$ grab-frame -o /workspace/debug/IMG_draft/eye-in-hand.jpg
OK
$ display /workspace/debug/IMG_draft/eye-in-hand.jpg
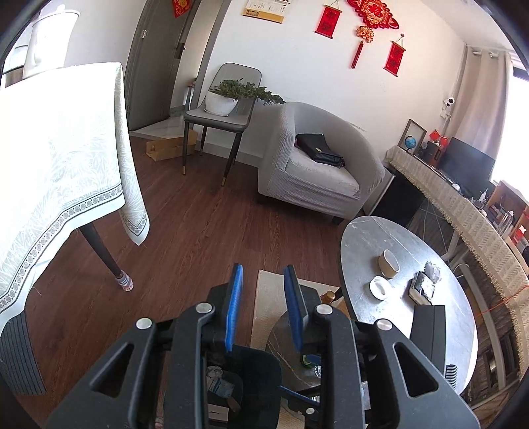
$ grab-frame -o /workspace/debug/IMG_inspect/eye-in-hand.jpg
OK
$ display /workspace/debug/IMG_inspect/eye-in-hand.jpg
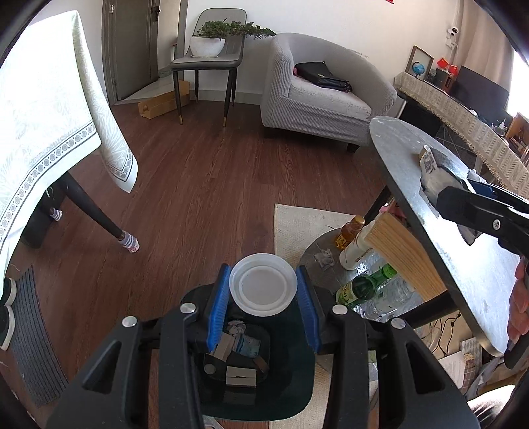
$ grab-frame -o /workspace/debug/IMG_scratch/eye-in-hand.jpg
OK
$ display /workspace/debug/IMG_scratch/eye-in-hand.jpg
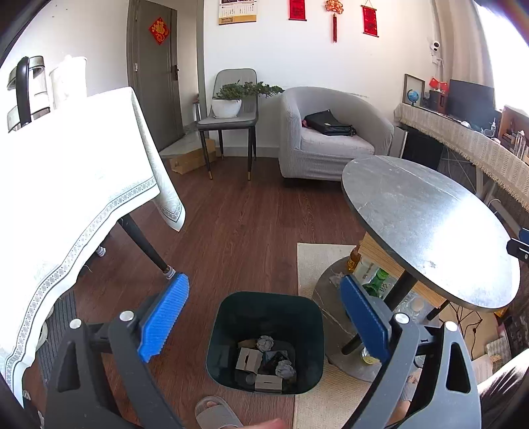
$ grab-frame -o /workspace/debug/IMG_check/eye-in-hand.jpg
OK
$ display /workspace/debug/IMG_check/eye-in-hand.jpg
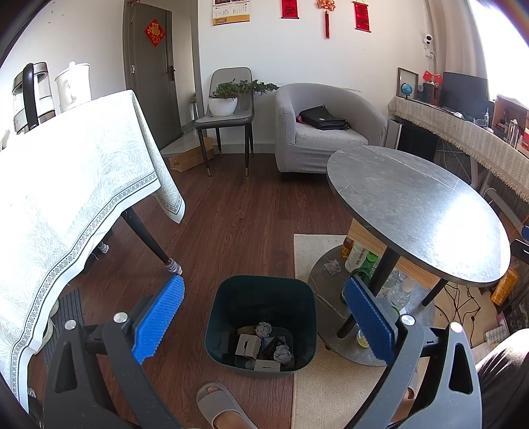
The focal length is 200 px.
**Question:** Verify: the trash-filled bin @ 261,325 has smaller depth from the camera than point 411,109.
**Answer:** Yes.

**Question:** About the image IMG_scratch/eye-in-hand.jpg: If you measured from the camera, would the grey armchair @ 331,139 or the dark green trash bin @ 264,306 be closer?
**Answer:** Of the two, the grey armchair @ 331,139 and the dark green trash bin @ 264,306, the one nearest the camera is the dark green trash bin.

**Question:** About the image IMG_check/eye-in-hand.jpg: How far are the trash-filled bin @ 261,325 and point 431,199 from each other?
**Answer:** The straight-line distance between the trash-filled bin @ 261,325 and point 431,199 is 58.8 cm.

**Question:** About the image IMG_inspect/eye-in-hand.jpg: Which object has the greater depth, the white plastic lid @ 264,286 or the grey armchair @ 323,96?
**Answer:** Of the white plastic lid @ 264,286 and the grey armchair @ 323,96, the more remote from the camera is the grey armchair.

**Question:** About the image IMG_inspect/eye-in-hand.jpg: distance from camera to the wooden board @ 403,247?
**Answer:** Relative to the camera, the wooden board @ 403,247 sits at a depth of 26.8 cm.

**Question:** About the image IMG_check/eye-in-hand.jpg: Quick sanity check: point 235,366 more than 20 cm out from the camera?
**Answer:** Yes.

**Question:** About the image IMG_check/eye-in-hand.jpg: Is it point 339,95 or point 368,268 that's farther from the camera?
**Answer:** Of point 339,95 and point 368,268, the more remote from the camera is point 339,95.

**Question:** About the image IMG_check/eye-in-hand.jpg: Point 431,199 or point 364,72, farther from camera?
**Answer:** Given point 431,199 and point 364,72, the farther one from the lens is point 364,72.

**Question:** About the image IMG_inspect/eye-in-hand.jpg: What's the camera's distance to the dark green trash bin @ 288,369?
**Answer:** The depth of the dark green trash bin @ 288,369 is 33.6 cm.

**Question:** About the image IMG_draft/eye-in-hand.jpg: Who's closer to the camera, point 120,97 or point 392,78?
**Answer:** Of point 120,97 and point 392,78, the lower depth value goes to point 120,97.

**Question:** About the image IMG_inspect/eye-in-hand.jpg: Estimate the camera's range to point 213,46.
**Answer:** Point 213,46 lies at roughly 85.8 cm from the camera.

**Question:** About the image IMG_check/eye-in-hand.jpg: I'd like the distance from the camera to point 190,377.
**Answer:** The distance from the camera to point 190,377 is 46.7 cm.

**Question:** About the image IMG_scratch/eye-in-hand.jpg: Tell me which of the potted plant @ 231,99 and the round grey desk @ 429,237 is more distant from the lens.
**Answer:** Out of the potted plant @ 231,99 and the round grey desk @ 429,237, the one further from the camera is the potted plant.

